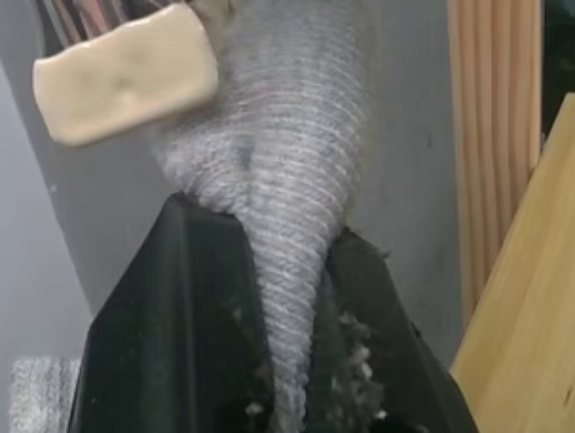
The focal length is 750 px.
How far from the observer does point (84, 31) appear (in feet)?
0.27

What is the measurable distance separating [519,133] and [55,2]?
0.42m

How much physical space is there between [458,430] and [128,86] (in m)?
0.05

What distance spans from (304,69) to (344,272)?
1.03 inches

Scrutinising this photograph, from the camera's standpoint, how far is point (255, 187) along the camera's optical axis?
7.9 cm

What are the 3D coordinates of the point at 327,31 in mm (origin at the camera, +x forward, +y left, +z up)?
(95, -5, 23)

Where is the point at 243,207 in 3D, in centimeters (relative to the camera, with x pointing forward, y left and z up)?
(7.8, 0.5, 0.1)

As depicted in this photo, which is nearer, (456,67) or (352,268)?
(352,268)

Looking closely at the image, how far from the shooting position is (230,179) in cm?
8.0

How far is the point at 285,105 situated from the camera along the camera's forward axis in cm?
8.4

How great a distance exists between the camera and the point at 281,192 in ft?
0.26

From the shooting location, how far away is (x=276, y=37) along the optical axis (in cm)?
9.3

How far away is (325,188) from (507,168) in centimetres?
42.7

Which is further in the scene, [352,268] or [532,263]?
[532,263]

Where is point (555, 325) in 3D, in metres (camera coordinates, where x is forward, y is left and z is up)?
(0.348, -0.116, -0.048)

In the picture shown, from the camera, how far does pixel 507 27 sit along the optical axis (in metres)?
0.46

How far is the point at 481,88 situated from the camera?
468 mm

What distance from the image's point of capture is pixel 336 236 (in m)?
0.08

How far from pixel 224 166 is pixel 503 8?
1.375 ft

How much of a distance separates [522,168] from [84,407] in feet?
1.47
